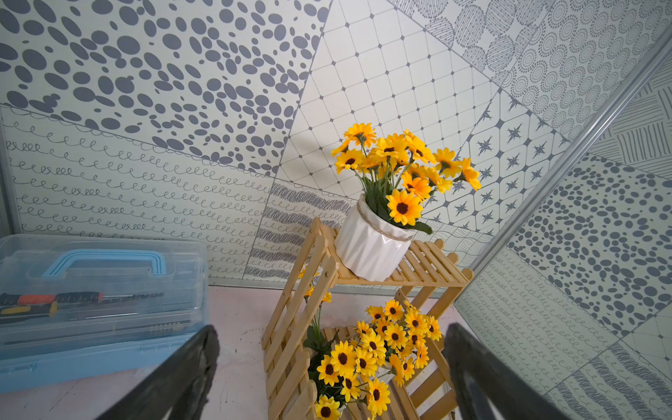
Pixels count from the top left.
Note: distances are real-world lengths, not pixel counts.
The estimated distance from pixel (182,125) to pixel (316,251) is 0.296m.
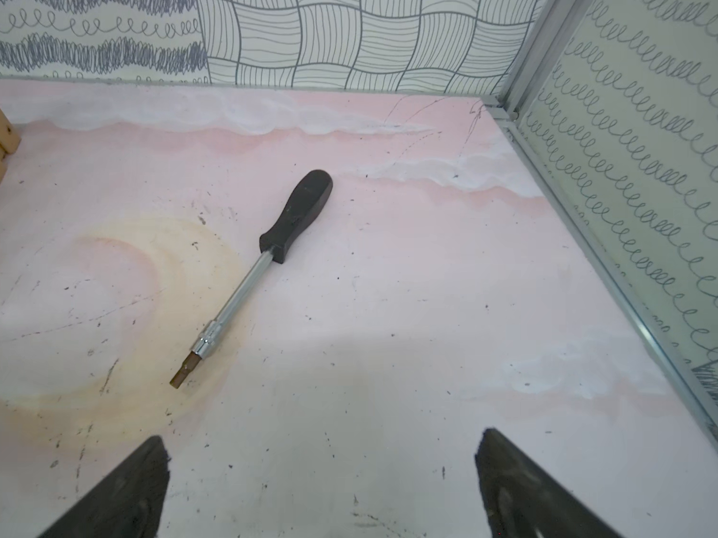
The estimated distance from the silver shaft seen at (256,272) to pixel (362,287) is 0.074m.
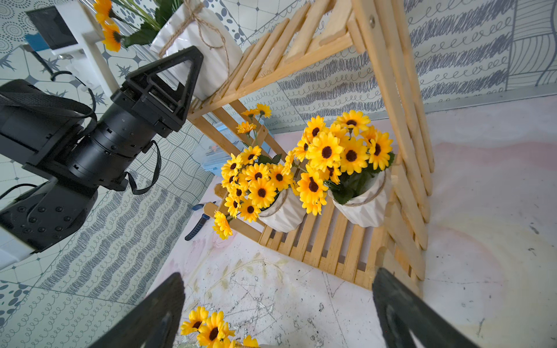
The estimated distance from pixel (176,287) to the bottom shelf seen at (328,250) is 0.278m.
